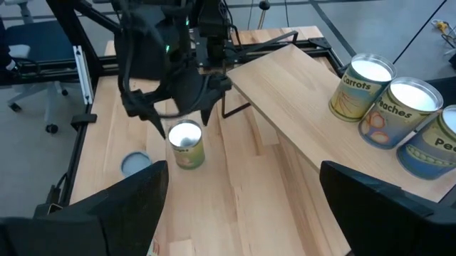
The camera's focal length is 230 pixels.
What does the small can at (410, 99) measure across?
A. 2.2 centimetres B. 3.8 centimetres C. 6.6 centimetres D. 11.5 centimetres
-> C
